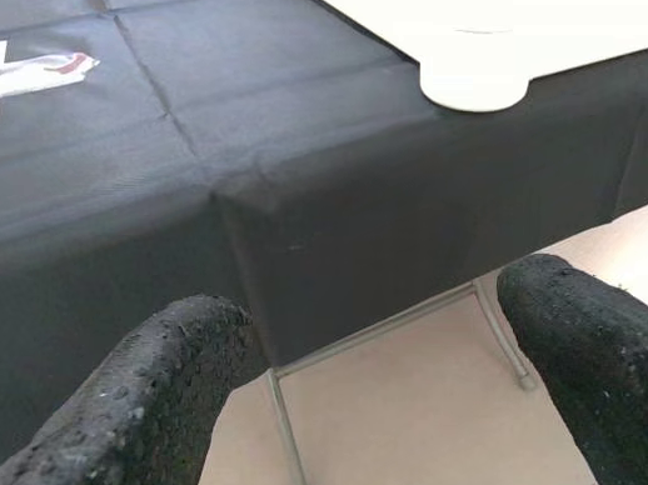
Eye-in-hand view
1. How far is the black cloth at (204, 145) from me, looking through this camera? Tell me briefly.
From where the picture was taken, the black cloth at (204, 145) is about 0.241 meters away.
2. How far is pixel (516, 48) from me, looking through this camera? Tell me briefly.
From where the picture was taken, pixel (516, 48) is about 0.211 meters away.
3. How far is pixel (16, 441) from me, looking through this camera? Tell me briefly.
From where the picture was taken, pixel (16, 441) is about 0.219 meters away.
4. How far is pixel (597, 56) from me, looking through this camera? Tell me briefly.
From where the picture was taken, pixel (597, 56) is about 0.255 meters away.
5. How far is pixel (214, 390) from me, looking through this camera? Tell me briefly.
From where the picture was taken, pixel (214, 390) is about 0.086 meters away.
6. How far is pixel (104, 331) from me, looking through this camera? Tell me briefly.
From where the picture was taken, pixel (104, 331) is about 0.216 meters away.
